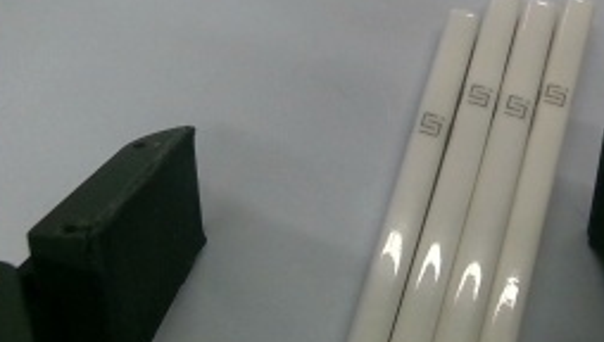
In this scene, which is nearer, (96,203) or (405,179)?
(96,203)

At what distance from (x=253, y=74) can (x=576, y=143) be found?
7.4 cm

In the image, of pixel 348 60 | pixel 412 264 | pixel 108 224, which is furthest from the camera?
pixel 348 60

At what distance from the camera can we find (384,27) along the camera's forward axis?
0.122 m

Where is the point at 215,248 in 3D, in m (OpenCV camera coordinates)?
(-0.017, 0.015, 0.105)

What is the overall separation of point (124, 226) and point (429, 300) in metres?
0.053

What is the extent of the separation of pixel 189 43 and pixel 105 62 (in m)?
0.020

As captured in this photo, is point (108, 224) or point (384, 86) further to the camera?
point (384, 86)

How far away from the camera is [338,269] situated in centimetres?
10.1

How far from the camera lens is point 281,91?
117mm

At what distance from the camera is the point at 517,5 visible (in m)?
0.113

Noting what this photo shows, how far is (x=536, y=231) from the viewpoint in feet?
0.308

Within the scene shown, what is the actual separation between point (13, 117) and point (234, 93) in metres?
0.049

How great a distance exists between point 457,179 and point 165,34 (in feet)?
0.254

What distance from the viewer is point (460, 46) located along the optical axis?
0.110 m

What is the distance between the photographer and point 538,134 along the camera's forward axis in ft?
0.331

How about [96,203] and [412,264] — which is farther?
[412,264]

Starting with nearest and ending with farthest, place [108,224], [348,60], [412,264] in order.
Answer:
[108,224] < [412,264] < [348,60]

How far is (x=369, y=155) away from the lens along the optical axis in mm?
109

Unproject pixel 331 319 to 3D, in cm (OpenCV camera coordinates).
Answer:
(0.6, 2.7, 9.7)

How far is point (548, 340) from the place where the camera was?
9.2 cm

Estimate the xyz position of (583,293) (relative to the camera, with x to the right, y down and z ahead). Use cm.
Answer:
(5.3, 2.3, 9.4)

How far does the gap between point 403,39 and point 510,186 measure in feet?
0.146
